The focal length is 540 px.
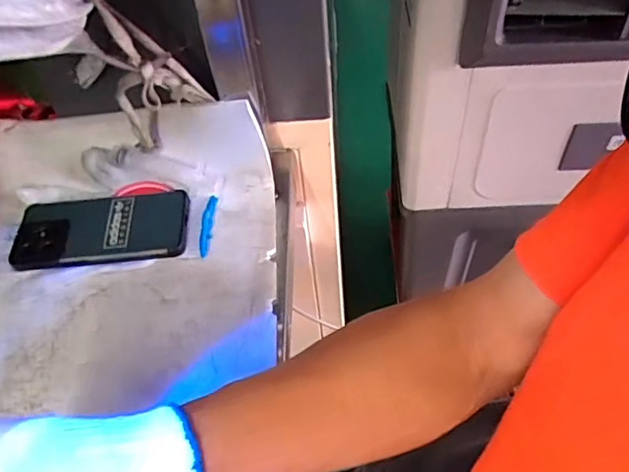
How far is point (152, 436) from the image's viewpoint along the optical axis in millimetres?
286

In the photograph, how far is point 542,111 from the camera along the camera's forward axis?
2.337 ft

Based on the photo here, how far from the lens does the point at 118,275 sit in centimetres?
51.9

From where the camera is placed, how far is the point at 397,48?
2.847 ft

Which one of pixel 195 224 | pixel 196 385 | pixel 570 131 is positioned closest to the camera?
pixel 196 385

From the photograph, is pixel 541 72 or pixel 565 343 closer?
pixel 565 343

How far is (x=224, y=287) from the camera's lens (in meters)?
0.511

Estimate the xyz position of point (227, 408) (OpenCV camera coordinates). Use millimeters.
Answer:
(-51, 101, 318)

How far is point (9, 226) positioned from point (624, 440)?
560 mm

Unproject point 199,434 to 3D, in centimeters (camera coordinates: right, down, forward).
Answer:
(-6.4, 11.0, 30.1)

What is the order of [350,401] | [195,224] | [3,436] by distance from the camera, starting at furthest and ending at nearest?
1. [195,224]
2. [350,401]
3. [3,436]

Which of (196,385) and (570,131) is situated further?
(570,131)

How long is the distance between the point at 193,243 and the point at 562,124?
52.2 cm

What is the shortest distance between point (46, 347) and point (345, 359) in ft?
0.935

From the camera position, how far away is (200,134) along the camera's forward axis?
578mm

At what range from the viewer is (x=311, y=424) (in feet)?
1.101

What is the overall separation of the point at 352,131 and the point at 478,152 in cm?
85.4

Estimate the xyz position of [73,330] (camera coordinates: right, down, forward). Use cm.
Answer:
(-21.3, 8.4, 48.8)

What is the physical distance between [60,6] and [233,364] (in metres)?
0.292

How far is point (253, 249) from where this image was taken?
0.541m

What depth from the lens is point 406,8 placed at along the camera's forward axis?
31.92 inches

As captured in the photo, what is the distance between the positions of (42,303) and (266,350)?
21.6cm

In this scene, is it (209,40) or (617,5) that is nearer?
(617,5)
